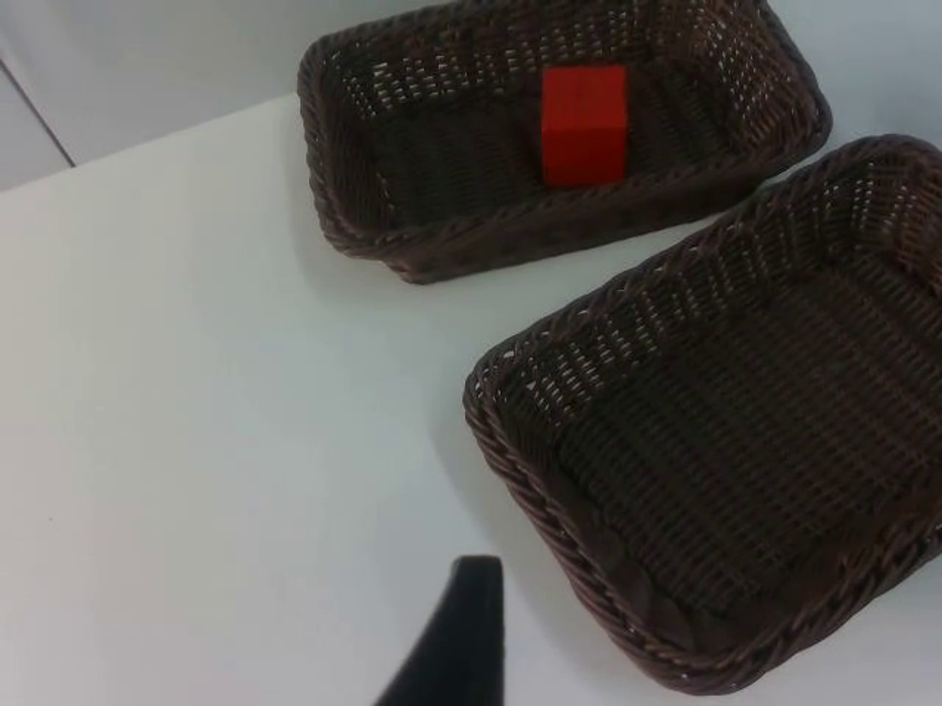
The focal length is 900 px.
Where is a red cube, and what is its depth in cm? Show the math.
Location: (583, 96)
Opposite edges: (542, 126), (627, 126)
Apparent span = 627 − 542 = 85 px
Real span ≈ 4.9 cm
Distance = focal length × real span / apparent span = 900 × 4.9 / 85 = 51.9 cm
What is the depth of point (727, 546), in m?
0.439
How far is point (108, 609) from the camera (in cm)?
47.4
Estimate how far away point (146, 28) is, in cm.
59.2
